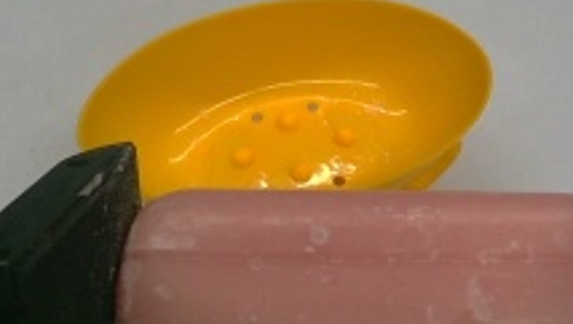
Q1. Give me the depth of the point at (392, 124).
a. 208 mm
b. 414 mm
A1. a

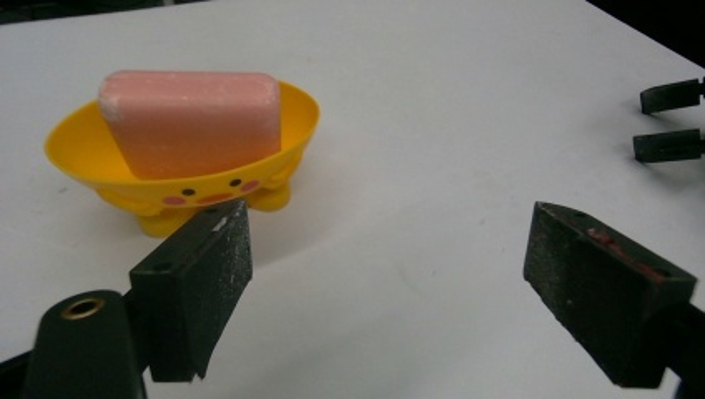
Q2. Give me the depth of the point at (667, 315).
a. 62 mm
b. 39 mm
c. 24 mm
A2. a

